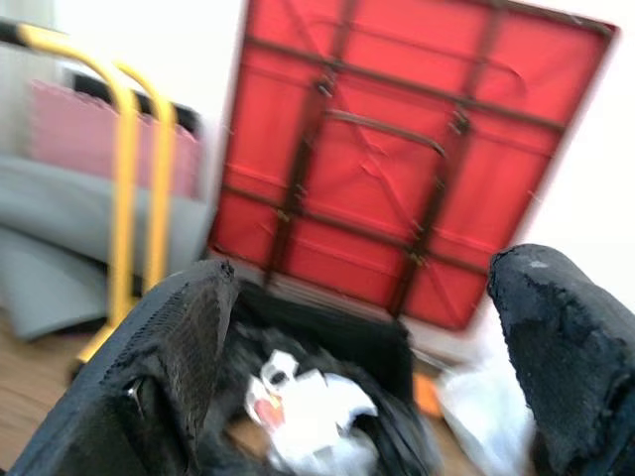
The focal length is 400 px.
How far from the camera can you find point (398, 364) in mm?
940

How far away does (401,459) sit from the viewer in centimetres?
76.5

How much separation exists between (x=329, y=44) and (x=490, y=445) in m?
1.104

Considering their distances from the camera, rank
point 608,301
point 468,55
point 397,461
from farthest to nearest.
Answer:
point 468,55 > point 397,461 > point 608,301

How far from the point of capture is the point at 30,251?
1.022 metres

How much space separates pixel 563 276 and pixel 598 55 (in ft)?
3.652

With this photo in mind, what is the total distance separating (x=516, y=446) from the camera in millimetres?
1004

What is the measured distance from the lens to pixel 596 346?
0.211 ft

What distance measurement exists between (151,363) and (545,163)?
44.99 inches

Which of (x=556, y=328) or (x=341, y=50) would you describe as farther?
(x=341, y=50)

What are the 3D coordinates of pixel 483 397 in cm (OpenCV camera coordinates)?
(44.8, 44.4, 108.6)

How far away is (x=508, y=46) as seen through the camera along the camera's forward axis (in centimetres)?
94.4

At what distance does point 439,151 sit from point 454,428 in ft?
2.468

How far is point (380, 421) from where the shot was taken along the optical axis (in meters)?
0.819

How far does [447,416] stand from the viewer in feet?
3.668

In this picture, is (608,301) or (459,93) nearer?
(608,301)

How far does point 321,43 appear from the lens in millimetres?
1022

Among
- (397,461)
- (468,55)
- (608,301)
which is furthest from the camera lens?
(468,55)

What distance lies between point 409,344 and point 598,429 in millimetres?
931

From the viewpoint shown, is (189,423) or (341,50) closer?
(189,423)

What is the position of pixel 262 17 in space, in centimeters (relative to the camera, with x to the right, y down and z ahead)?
(-14.2, -55.3, 103.0)

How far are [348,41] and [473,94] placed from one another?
1.108 feet

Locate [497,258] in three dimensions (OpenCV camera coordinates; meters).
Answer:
(0.045, 0.006, 0.102)
